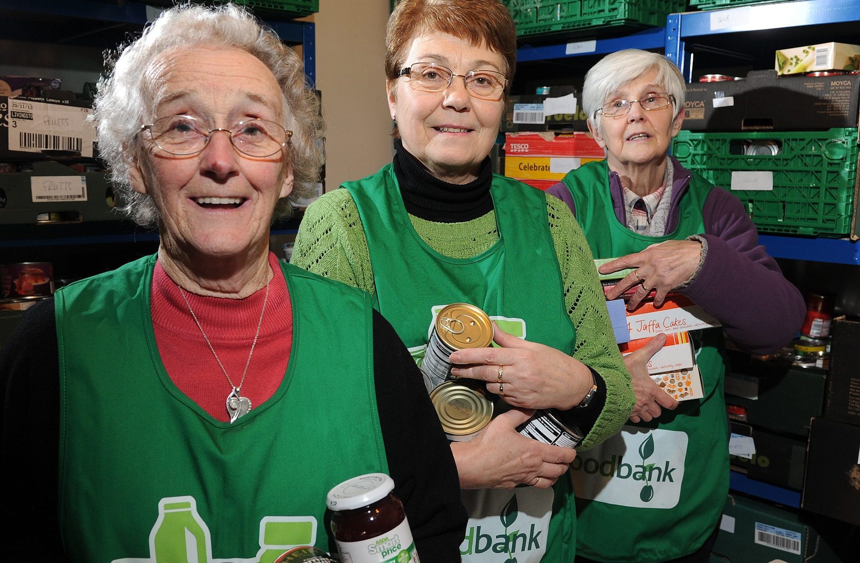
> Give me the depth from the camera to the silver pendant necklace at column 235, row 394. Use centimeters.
95.0 centimeters.
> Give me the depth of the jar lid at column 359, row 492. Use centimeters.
81.0 centimeters.
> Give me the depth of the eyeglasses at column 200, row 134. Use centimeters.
94.5 centimeters.
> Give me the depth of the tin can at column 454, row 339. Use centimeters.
106.3 centimeters.
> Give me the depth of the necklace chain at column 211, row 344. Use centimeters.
97.5 centimeters.
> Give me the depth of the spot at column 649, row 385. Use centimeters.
143.4 centimeters.
